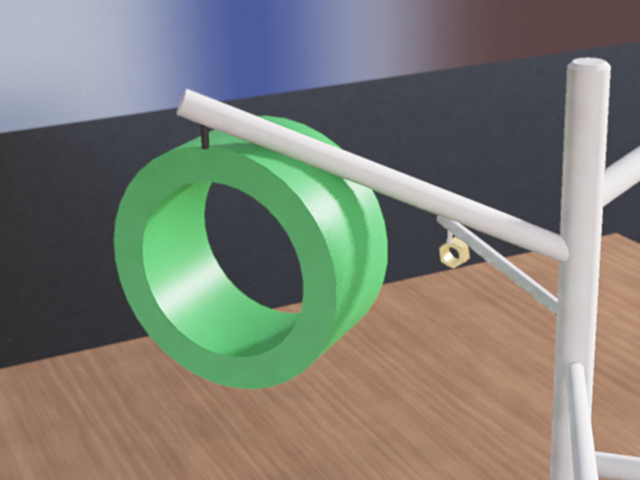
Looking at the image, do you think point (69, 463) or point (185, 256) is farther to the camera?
point (69, 463)

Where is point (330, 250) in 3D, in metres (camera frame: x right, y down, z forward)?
(0.004, 0.004, 0.458)

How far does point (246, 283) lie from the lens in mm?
3261

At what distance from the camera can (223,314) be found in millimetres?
527

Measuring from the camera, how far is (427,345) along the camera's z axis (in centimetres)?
108.1

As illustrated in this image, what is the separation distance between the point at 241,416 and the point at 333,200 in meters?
0.528

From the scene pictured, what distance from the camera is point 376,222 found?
49.3 centimetres

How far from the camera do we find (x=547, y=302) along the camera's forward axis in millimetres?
530

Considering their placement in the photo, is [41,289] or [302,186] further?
[41,289]

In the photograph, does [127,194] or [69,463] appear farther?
[69,463]

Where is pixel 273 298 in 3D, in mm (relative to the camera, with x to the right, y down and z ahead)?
(-123, 154, 3159)

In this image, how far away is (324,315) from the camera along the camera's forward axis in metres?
0.468

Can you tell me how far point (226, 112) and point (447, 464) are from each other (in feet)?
1.640

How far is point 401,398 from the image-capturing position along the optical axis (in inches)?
38.94

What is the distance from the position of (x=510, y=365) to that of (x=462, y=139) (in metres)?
3.521

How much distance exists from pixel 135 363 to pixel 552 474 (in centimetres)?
58.9

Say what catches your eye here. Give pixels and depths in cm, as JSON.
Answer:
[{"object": "nut", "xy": [460, 247], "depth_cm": 60.2}]

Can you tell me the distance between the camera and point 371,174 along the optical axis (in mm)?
476
